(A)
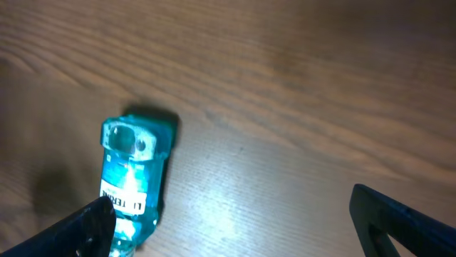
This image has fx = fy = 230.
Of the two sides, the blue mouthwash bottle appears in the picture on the left.
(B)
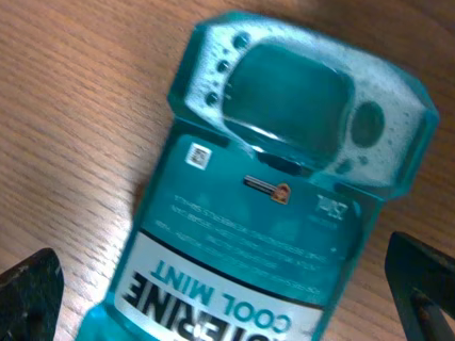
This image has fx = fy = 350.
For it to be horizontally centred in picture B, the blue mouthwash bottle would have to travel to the left.
